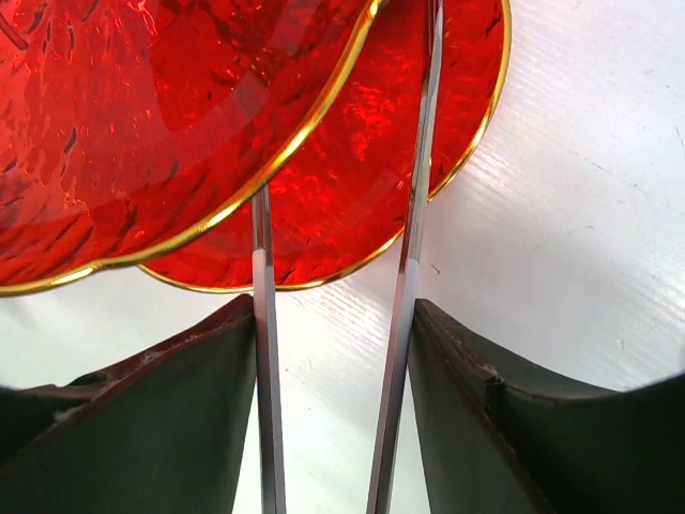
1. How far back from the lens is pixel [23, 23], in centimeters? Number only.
11.5
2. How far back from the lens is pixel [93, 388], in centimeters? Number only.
6.7
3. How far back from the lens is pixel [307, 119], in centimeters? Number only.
7.3
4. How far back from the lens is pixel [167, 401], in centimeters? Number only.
6.9
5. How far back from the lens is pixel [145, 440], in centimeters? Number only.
6.1
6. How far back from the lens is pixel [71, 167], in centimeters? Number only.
10.4
